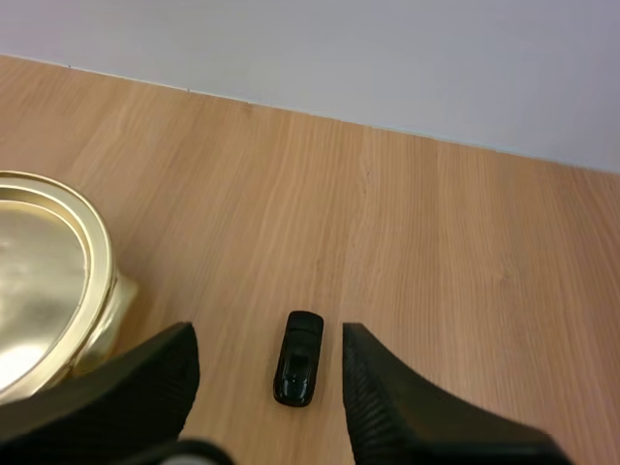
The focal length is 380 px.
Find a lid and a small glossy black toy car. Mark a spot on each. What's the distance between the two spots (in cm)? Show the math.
Lid: at (56, 266), depth ≈ 22.4 cm
Small glossy black toy car: at (297, 363), depth ≈ 25.4 cm
Difference in the image plane ≈ 16.0 cm
Depth difference = 25.4 - 22.4 = 3.0 cm
Straight-line distance = √(difference in the image plane² + depth difference²) = √(16.0² + 3.0²) = 16.3 cm
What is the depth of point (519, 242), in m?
0.354
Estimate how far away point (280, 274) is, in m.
0.313
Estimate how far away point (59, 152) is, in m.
0.359
